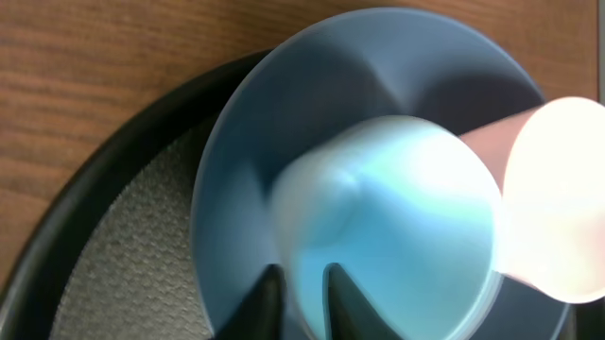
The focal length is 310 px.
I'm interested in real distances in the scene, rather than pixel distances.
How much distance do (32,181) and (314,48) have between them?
14.7cm

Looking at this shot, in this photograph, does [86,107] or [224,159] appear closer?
[224,159]

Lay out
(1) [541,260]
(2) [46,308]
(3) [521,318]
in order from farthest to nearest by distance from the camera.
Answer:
(3) [521,318]
(2) [46,308]
(1) [541,260]

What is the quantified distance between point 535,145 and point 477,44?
0.066 meters

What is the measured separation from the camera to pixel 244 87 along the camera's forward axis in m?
0.123

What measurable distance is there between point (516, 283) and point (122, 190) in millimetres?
223

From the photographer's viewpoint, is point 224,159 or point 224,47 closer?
point 224,159

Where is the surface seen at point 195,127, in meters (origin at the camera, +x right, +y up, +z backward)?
(-0.058, 0.023, -0.163)

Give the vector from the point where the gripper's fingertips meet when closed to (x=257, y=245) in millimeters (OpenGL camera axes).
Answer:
(-23, -4, -62)

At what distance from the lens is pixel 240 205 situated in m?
0.147

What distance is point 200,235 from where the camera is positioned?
119 millimetres

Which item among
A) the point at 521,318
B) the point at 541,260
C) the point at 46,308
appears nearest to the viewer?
the point at 541,260

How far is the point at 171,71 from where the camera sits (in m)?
0.163

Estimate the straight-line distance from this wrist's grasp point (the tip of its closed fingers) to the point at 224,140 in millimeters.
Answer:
63

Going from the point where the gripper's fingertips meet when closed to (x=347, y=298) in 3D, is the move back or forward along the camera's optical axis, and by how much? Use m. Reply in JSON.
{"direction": "back", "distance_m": 0.026}

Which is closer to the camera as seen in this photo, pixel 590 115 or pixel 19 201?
pixel 590 115

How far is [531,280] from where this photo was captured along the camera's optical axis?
112 millimetres

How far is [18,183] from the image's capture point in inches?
5.62

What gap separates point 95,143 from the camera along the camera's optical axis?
0.499ft

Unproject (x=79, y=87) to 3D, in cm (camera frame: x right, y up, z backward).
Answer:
(-11.2, 4.2, -15.1)

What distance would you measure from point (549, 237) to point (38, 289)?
211mm

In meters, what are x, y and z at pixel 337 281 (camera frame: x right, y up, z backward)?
(0.008, -0.029, -0.079)

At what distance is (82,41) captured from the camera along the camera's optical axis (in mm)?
153

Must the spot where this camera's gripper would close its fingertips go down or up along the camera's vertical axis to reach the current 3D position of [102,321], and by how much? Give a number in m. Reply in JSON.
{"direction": "down", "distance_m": 0.040}

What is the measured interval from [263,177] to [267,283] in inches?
3.47

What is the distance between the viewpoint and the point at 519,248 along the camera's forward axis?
0.112 meters

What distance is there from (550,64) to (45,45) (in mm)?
333
